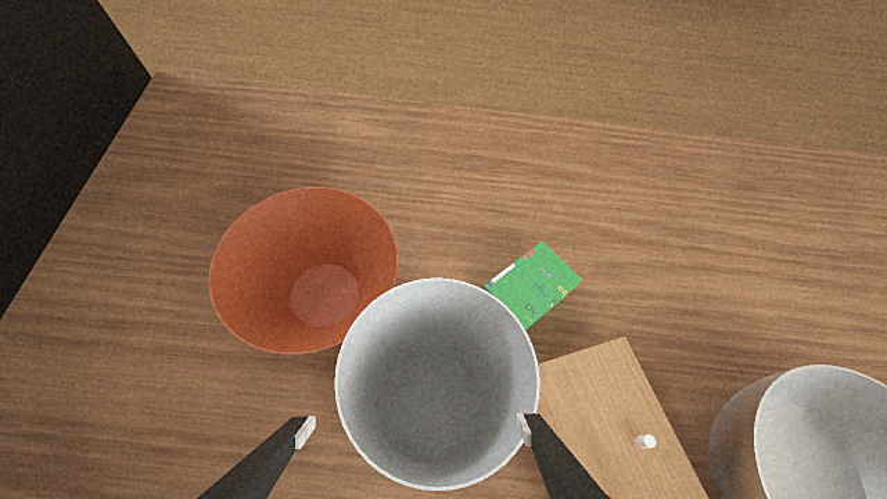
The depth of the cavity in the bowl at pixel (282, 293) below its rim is 6 cm.
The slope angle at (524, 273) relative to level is 0°.
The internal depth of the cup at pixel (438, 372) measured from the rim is 14 cm.
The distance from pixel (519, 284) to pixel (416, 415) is 13 cm.
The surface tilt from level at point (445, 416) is 0°.
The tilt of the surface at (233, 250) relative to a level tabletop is 62°.
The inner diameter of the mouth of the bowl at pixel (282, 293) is 13 cm.
